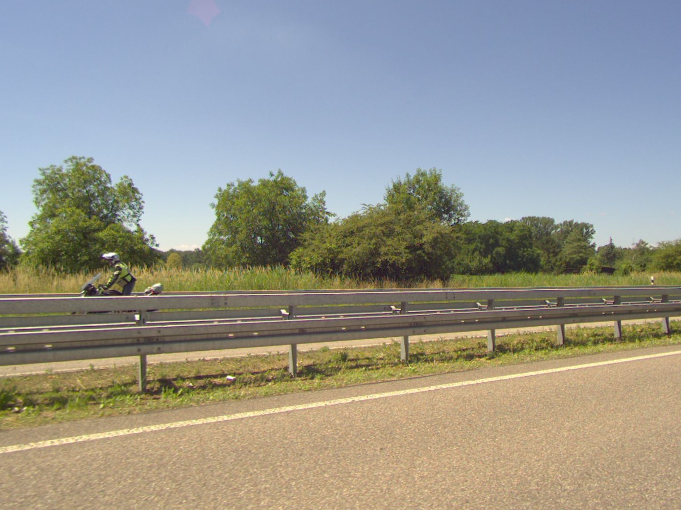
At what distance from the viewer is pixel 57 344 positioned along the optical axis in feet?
16.6

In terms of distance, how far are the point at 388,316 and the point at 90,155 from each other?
155 ft

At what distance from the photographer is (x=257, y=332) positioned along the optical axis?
20.7 feet

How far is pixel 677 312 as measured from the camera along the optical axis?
566 inches

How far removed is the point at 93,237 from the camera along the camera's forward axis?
43.1 m

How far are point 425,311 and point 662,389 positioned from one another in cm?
311

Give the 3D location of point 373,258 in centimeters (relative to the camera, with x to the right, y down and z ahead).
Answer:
(204, 19, 3141)

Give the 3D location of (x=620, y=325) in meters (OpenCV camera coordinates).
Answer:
(6.50, 1.58, 11.89)

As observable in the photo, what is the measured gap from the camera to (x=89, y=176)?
45.8 meters

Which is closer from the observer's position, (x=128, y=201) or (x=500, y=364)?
(x=500, y=364)

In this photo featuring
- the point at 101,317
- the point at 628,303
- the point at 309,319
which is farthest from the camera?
the point at 628,303

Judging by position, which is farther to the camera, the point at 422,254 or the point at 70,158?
the point at 70,158

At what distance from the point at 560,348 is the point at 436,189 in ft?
86.3

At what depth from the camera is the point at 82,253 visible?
45.3m

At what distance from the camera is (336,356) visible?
7550 mm

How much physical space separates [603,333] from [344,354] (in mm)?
6346

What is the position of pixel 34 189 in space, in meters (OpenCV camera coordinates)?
(-29.16, -6.00, 46.17)

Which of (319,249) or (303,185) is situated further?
(303,185)

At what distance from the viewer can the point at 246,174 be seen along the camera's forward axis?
50.2m

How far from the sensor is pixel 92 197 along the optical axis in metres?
46.3

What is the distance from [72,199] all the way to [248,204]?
52.7 feet

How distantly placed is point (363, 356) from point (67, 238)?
143ft

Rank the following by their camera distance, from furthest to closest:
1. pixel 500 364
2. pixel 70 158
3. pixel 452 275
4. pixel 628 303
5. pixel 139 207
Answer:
1. pixel 139 207
2. pixel 70 158
3. pixel 452 275
4. pixel 628 303
5. pixel 500 364
